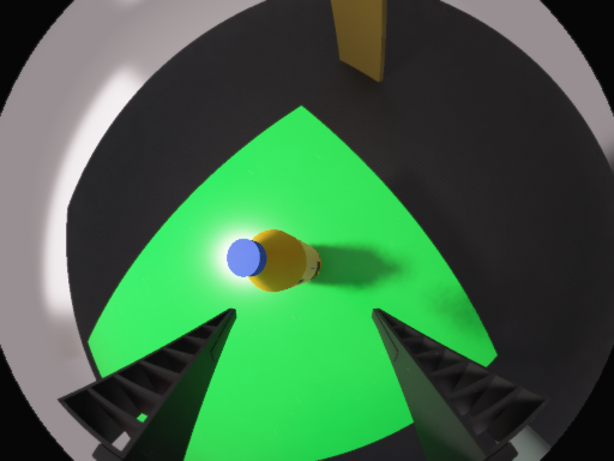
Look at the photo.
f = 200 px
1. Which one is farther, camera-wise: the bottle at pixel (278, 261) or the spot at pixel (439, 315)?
The spot at pixel (439, 315) is deeper.
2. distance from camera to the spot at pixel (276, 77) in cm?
I'd estimate 137.9cm.
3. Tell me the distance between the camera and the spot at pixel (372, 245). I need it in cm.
Roughly 32.3cm.
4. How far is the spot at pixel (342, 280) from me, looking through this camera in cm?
Somewhere near 32.3cm.
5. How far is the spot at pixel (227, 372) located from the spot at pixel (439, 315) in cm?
They're about 42.7cm apart.
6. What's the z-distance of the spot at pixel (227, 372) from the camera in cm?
Depth: 33.2cm.
